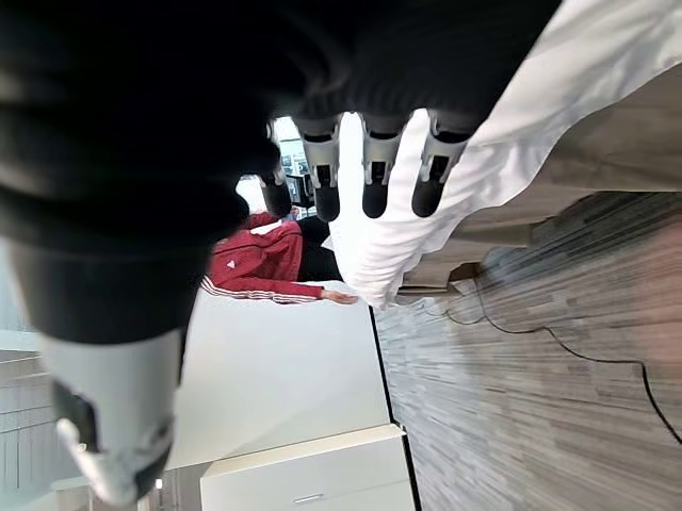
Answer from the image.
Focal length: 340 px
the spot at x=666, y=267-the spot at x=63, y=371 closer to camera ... The spot at x=63, y=371.
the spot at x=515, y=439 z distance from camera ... 41.2 inches.
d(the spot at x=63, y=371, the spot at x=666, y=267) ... 34.6 inches.
